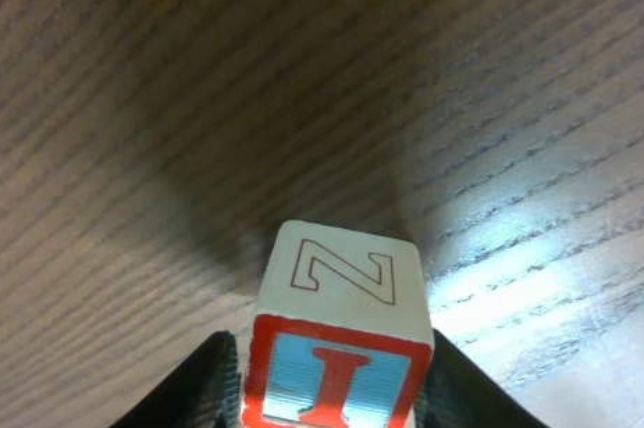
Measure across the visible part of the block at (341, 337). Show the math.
Physical size: about 2.9 cm
Edge pixels: (253, 320), (431, 356)
Apparent size = sqrt((431 - 253)^2 + (356 - 320)^2) = 182 px
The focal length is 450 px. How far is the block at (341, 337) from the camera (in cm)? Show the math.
Depth = focal length * physical size / apparent size = 450 * 2.9 / 182 = 7.2 cm
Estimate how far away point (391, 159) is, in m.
0.091
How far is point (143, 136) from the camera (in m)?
0.095
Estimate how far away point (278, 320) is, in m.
0.071
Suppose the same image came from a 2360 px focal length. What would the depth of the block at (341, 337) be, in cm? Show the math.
Depth = focal length * physical size / apparent size = 2360 * 2.9 / 182 = 37.6 cm
